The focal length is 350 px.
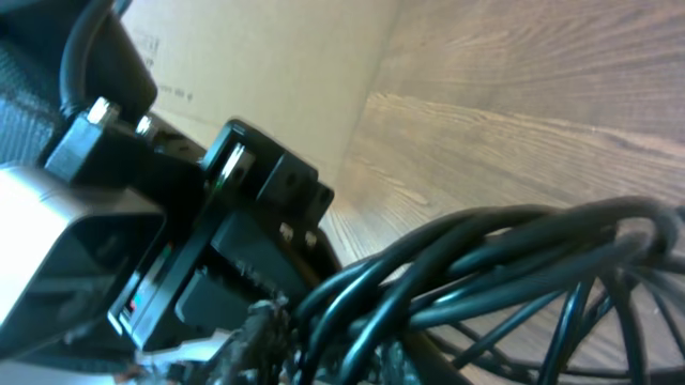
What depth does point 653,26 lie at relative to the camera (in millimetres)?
330

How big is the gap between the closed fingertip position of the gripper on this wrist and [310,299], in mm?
13

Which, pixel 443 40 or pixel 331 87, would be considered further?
pixel 331 87

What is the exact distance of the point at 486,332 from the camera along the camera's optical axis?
400 mm

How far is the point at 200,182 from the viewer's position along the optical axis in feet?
0.457

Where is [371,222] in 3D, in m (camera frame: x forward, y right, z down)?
(0.738, 0.068, 0.069)

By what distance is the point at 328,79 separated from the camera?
937 millimetres

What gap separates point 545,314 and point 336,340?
338 mm

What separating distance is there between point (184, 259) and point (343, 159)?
34.58 inches

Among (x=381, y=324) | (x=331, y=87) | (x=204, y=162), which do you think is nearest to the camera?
(x=381, y=324)

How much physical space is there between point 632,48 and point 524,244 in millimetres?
384

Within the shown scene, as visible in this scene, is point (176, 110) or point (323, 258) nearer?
point (323, 258)

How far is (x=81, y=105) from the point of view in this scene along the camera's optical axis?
0.097 metres

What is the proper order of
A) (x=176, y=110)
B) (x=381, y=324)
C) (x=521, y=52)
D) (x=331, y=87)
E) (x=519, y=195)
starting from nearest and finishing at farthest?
1. (x=381, y=324)
2. (x=519, y=195)
3. (x=521, y=52)
4. (x=176, y=110)
5. (x=331, y=87)

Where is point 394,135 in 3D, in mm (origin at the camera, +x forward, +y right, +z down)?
(755, 118, -120)

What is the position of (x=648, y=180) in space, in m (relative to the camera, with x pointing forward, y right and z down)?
(0.299, 0.267, -0.009)

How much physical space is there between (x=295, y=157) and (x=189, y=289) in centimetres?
7.0

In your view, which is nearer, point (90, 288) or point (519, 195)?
point (90, 288)

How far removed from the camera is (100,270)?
9.7 cm

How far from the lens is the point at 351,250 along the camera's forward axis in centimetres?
78.7

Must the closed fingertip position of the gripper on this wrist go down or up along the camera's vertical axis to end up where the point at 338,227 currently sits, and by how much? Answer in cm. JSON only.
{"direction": "down", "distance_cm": 5.9}

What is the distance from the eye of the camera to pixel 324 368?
0.097 m

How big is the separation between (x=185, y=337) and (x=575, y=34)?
0.496m

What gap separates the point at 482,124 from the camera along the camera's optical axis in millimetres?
510

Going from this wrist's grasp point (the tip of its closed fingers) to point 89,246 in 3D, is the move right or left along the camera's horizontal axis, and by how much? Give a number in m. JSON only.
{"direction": "left", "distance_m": 0.063}

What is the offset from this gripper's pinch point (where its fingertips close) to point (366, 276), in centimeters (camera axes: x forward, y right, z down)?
(0.0, 0.7, -1.1)

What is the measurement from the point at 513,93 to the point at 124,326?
499mm
